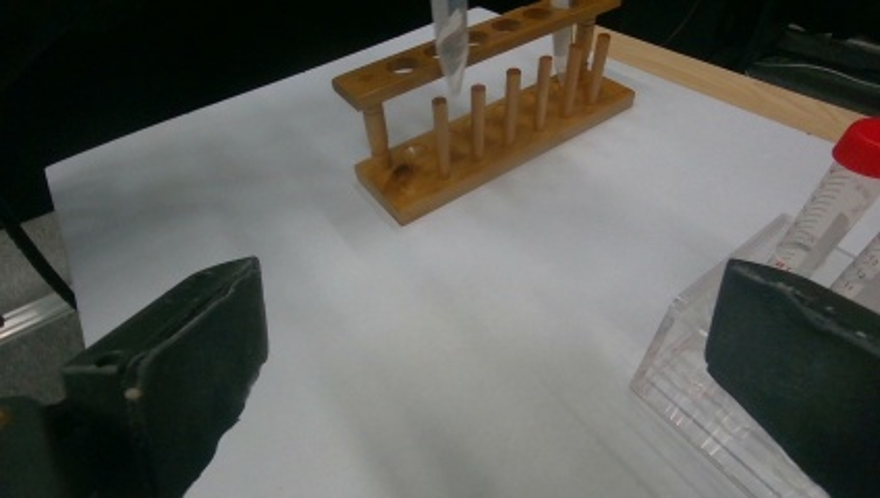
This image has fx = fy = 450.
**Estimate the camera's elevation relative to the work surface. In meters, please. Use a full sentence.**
The lens's height over the work surface is 0.218 metres.

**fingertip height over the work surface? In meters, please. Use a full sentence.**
The tool tip's height over the work surface is 0.129 metres.

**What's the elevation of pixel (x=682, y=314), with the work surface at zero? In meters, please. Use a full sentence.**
Pixel (x=682, y=314) is 0.071 metres above the work surface.

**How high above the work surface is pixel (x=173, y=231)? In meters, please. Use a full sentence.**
Measured up from the work surface, pixel (x=173, y=231) is at 0.000 metres.

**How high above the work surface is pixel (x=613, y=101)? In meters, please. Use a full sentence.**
Measured up from the work surface, pixel (x=613, y=101) is at 0.015 metres.

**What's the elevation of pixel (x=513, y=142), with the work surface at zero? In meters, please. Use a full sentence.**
Measured up from the work surface, pixel (x=513, y=142) is at 0.018 metres.

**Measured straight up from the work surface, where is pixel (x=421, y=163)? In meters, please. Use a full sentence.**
Measured up from the work surface, pixel (x=421, y=163) is at 0.015 metres.

